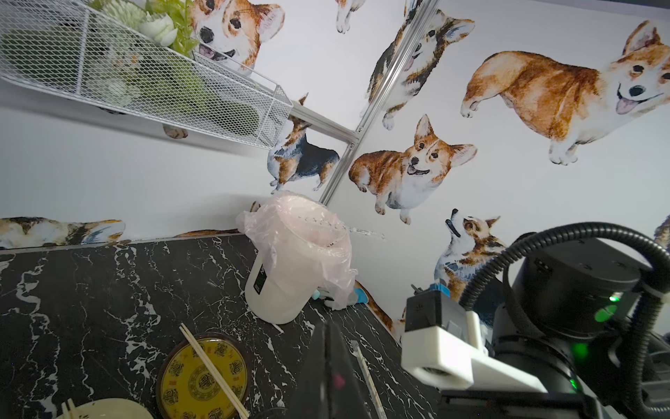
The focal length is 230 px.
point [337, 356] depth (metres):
0.071
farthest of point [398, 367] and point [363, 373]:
point [363, 373]
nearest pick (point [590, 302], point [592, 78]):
point [590, 302]
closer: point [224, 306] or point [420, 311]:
point [420, 311]
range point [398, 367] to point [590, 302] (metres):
0.177
